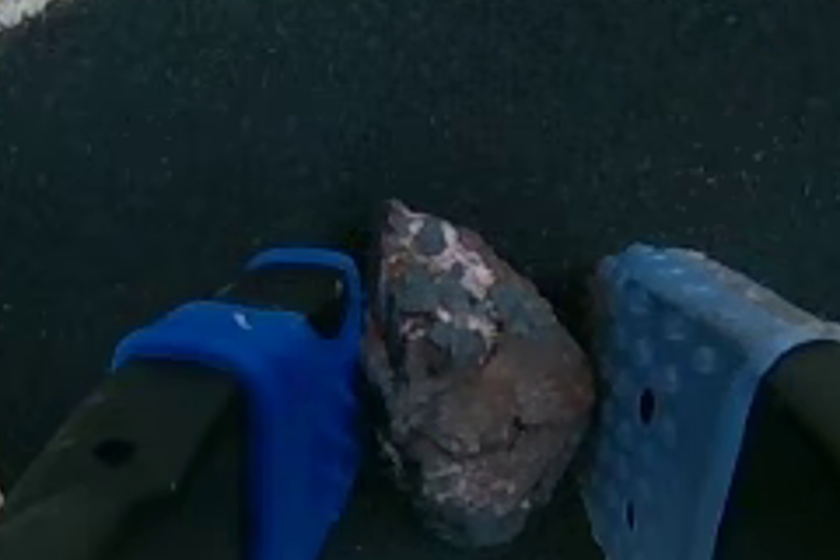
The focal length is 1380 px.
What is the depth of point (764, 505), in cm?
11.3
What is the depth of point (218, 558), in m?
0.11
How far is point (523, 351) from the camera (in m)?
0.14
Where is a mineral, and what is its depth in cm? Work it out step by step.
Location: (477, 369)
Edges: (365, 372), (593, 372)
Apparent span = 593 - 365 = 228 px
Real span ≈ 2.3 cm
Distance = focal length × real span / apparent span = 1380 × 2.3 / 228 = 13.9 cm
